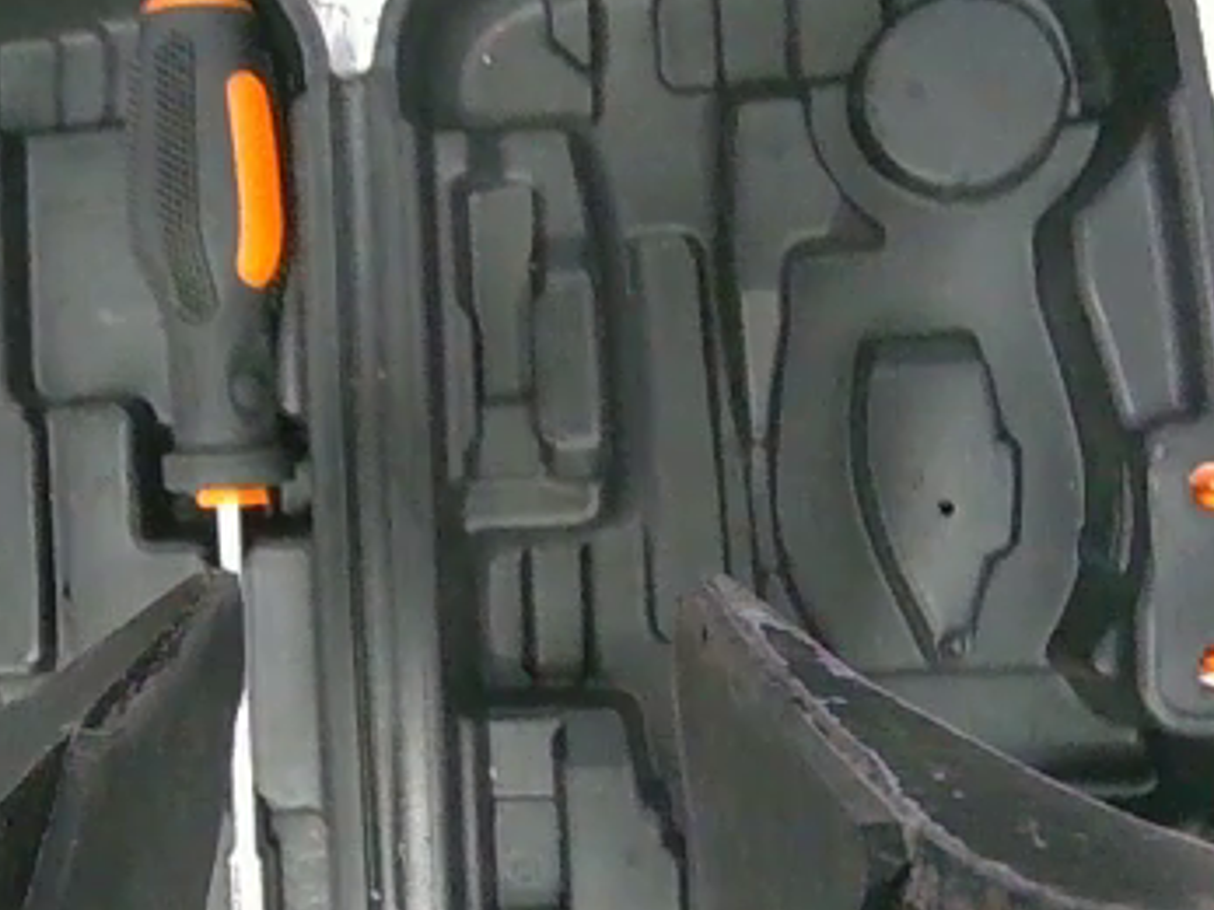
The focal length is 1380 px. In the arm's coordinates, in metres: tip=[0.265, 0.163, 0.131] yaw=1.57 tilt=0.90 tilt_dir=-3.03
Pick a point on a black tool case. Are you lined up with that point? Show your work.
Black tool case: at (764, 229)
Spot straight below the gripper: (547, 548)
Error right in the picture: about 0.040 m
Error up in the picture: about 0.060 m
Picture right, in the arm's axes = (cos(yaw), sin(yaw)) = (cos(1.57), sin(1.57)) = (0.001, 1.000)
Picture up, in the arm's axes = (-sin(yaw), cos(yaw)) = (-1.000, 0.001)
Move = error right * picture right + error up * picture up = 0.040 * (0.001, 1.000) + 0.060 * (-1.000, 0.001) = (-0.060, 0.040) m
Target = tip + move = (0.265, 0.163) + (-0.060, 0.040) = (0.205, 0.203) m
Distance to move = sqrt((-0.060)^2 + 0.040^2) = 0.072 m
Lined up (within 0.02 m)? 0.072 >= 0.02, so no
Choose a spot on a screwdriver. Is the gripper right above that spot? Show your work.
Screwdriver: at (211, 218)
Spot straight below the gripper: (547, 548)
Error right in the picture: about -0.060 m
Error up in the picture: about 0.061 m
Picture right, in the arm's axes = (cos(yaw), sin(yaw)) = (cos(1.57), sin(1.57)) = (0.001, 1.000)
Picture up, in the arm's axes = (-sin(yaw), cos(yaw)) = (-1.000, 0.001)
Move = error right * picture right + error up * picture up = -0.060 * (0.001, 1.000) + 0.061 * (-1.000, 0.001) = (-0.061, -0.060) m
Target = tip + move = (0.265, 0.163) + (-0.061, -0.060) = (0.204, 0.103) m
Distance to move = sqrt((-0.061)^2 + (-0.060)^2) = 0.086 m
Lined up (within 0.02 m)? 0.086 >= 0.02, so no
